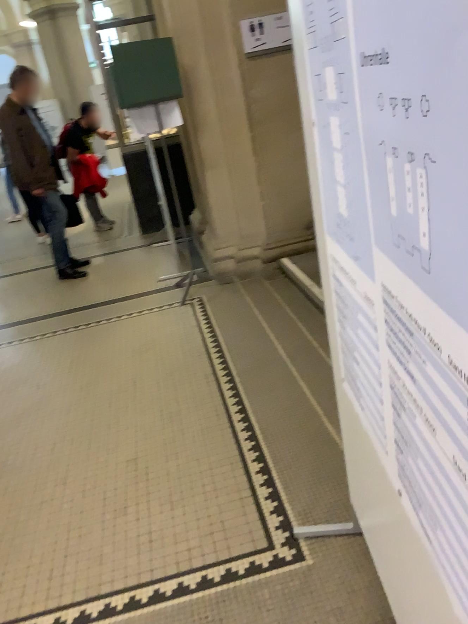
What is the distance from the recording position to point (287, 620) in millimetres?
1625

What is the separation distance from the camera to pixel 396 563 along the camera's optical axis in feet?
4.03

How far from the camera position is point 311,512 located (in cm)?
200

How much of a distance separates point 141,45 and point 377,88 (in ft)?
11.9

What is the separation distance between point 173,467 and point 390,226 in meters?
1.86

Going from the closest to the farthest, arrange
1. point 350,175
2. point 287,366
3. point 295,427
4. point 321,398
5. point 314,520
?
point 350,175, point 314,520, point 295,427, point 321,398, point 287,366

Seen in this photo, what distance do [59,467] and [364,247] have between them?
2042 mm

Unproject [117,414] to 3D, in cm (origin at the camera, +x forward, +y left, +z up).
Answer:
(291, 60, -53)

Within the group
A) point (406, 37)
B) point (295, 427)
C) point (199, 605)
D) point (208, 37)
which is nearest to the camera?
point (406, 37)

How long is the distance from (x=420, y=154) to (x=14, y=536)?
216 cm

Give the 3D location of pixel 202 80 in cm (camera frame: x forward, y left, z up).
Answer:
(418, 23, 171)

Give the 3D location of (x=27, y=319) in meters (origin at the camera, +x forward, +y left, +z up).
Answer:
(4.53, 1.65, -0.06)

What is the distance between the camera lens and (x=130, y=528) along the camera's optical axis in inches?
83.0

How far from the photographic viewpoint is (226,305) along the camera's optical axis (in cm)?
406

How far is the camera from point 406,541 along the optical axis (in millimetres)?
1076

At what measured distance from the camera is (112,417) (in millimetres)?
2895

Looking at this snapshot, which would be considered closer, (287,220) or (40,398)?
(40,398)

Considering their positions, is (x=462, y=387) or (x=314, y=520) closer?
(x=462, y=387)

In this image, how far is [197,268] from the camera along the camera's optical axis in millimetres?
4949

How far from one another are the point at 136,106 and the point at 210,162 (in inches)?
28.2

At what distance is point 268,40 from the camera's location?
3883mm

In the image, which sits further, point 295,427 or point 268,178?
point 268,178

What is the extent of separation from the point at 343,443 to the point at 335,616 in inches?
19.0
